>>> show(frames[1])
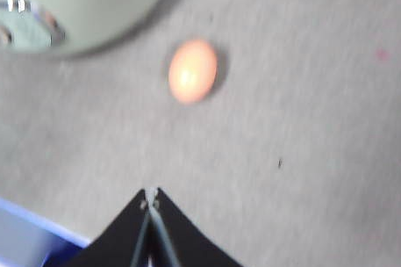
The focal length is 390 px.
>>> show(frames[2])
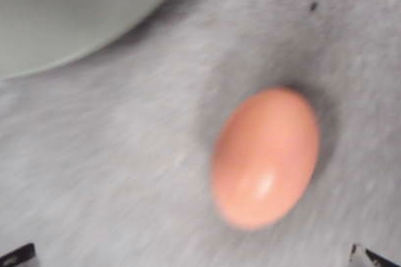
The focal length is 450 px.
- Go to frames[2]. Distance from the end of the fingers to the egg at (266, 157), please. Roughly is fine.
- My estimate: 60 mm.
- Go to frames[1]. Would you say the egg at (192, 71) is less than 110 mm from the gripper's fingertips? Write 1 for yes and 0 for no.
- 0
